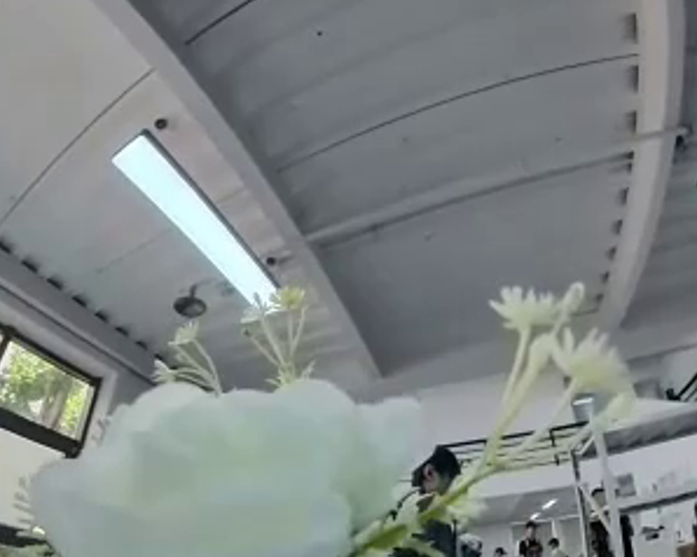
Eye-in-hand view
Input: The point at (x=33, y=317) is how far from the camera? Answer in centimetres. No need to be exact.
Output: 191
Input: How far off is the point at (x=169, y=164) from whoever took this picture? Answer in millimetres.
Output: 1341
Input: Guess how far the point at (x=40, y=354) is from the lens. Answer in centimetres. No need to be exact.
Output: 211
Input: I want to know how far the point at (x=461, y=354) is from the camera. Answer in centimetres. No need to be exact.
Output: 302
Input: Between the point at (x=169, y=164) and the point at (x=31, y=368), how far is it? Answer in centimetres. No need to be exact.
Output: 217
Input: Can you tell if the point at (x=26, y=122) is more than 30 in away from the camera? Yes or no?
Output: Yes.
